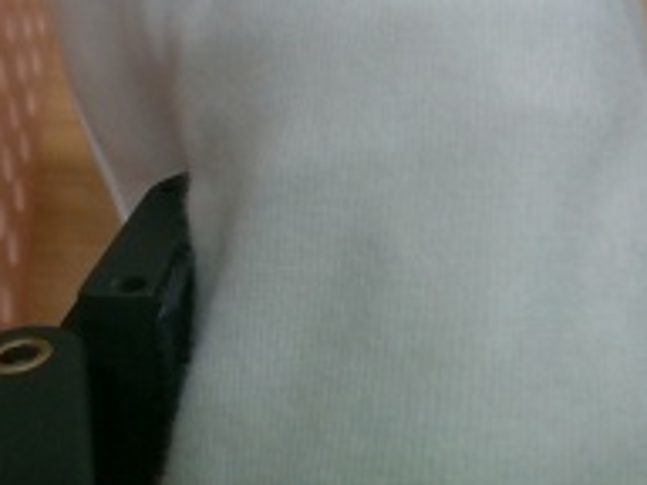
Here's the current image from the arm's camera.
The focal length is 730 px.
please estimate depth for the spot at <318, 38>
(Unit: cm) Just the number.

7

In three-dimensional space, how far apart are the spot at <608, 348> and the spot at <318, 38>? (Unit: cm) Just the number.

4

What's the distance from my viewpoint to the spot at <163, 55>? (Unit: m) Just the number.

0.08

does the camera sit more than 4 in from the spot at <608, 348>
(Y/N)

N

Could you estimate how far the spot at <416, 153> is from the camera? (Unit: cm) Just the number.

6

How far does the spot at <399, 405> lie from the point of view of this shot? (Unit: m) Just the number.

0.05

